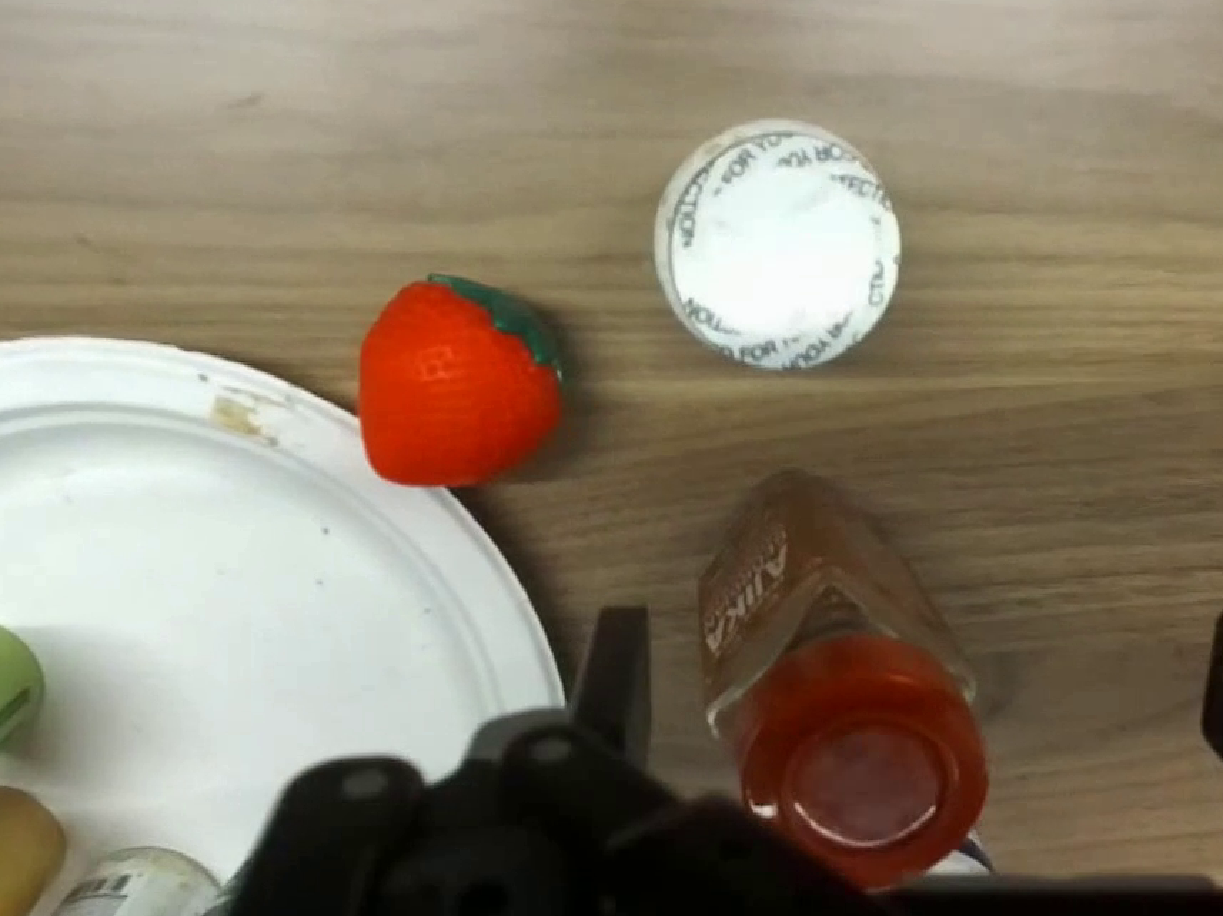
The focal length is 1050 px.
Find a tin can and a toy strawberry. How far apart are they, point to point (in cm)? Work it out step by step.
Tin can: pixel (143, 892), depth ≈ 28.2 cm
Toy strawberry: pixel (461, 357), depth ≈ 22.3 cm
Offset in the image plane ≈ 17.0 cm
Depth offset = 28.2 - 22.3 = 5.9 cm
Distance = √(offset in the image plane² + depth offset²) = √(17.0² + 5.9²) = 18.0 cm
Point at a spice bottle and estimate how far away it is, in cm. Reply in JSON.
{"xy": [841, 682], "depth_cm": 17.6}
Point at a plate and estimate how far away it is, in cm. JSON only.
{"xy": [106, 492], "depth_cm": 26.7}
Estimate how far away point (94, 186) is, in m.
0.248
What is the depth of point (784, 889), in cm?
8.6
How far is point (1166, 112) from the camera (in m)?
0.253
